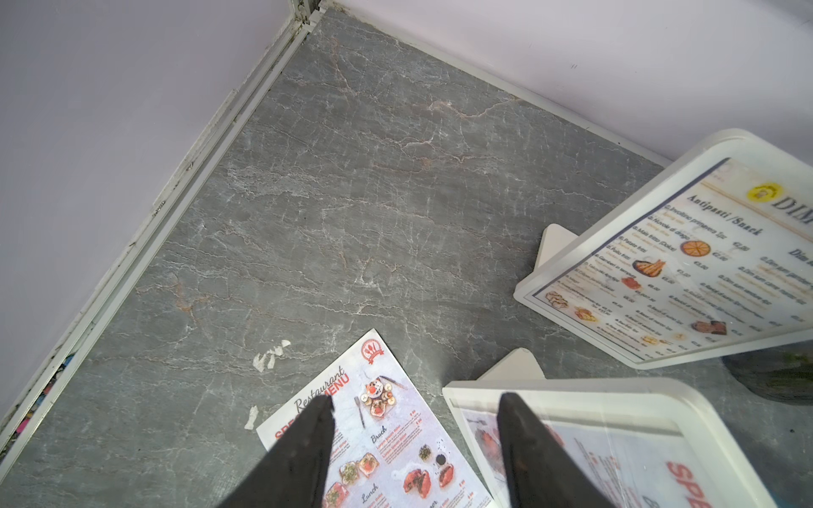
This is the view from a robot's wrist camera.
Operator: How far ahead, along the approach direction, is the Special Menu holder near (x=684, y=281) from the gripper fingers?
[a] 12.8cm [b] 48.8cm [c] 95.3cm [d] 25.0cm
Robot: [a]
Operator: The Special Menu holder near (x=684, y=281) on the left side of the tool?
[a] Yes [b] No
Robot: [b]
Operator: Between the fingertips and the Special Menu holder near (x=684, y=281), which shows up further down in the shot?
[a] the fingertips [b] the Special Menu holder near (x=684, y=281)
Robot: [a]
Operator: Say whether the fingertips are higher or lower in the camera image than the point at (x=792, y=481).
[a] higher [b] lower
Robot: [a]
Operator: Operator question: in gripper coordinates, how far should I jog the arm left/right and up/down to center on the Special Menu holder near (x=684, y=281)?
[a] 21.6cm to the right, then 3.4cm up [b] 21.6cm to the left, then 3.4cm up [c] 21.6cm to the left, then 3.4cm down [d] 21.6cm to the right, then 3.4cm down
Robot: [d]
